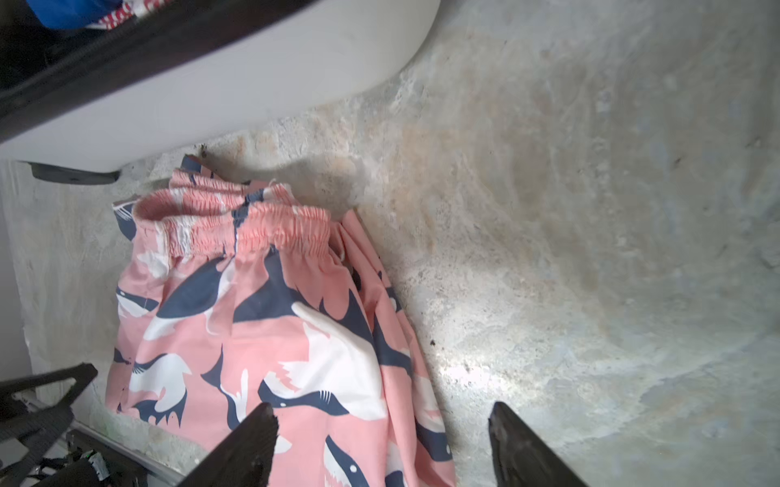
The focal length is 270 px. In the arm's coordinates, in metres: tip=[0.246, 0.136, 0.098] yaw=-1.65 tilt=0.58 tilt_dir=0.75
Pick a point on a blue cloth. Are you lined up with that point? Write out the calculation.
Blue cloth: pixel (53, 17)
Going straight down, the gripper lands at: (433, 334)
Offset right in the image ≈ -0.287 m
Offset up in the image ≈ 0.219 m
Image right, in the arm's axes = (cos(yaw), sin(yaw)) = (cos(-1.65), sin(-1.65)) = (-0.079, -0.997)
Image up, in the arm's axes = (-sin(yaw), cos(yaw)) = (0.997, -0.079)
Move = offset right × image right + offset up × image up = -0.287 × (-0.079, -0.997) + 0.219 × (0.997, -0.079) = (0.241, 0.269) m
Goal = tip + move = (0.246, 0.136) + (0.241, 0.269) = (0.487, 0.405) m
Distance to move = √(0.241² + 0.269²) = 0.361 m
Lined up (within 0.02 m)? 0.361 ≥ 0.02, so no
